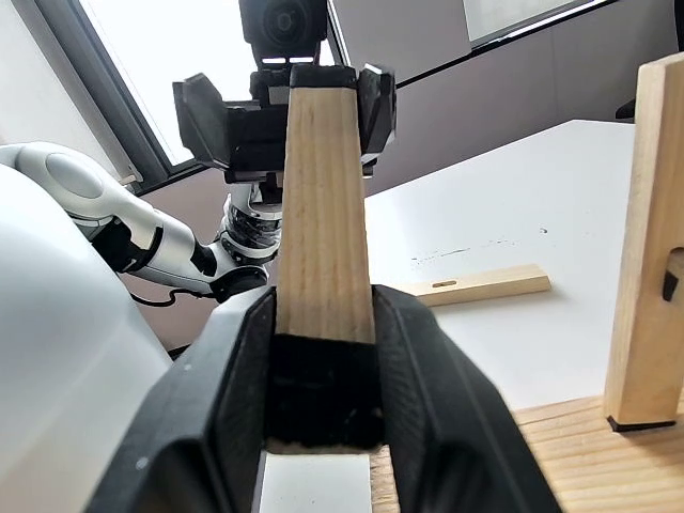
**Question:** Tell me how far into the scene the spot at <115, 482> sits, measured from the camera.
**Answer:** Relative to the camera, the spot at <115, 482> sits at a depth of 0.046 m.

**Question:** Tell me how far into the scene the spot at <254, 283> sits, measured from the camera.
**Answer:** Relative to the camera, the spot at <254, 283> sits at a depth of 0.427 m.

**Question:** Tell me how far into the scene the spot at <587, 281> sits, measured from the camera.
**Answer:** Relative to the camera, the spot at <587, 281> sits at a depth of 0.350 m.

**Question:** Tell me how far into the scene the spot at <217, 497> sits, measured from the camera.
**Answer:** Relative to the camera, the spot at <217, 497> sits at a depth of 0.058 m.

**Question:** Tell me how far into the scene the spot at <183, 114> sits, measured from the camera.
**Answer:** Relative to the camera, the spot at <183, 114> sits at a depth of 0.145 m.

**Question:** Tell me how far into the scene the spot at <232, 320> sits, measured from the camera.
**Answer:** Relative to the camera, the spot at <232, 320> sits at a depth of 0.075 m.

